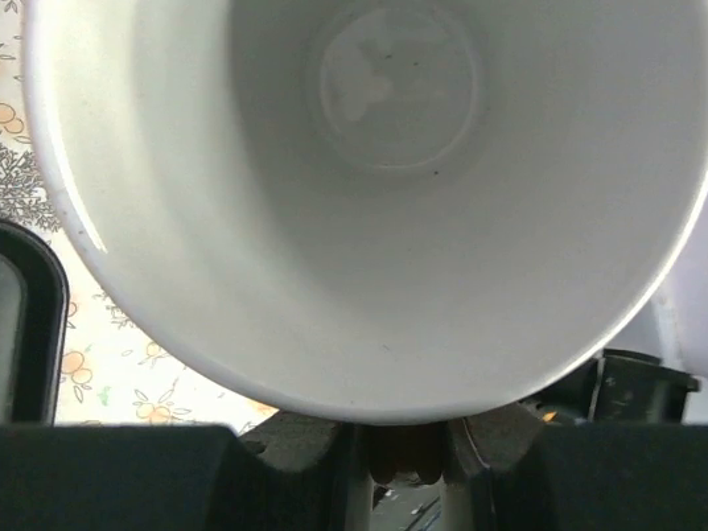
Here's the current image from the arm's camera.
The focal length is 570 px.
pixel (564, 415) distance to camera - 54 cm
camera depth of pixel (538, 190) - 9 cm
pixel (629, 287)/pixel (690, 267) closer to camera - pixel (629, 287)
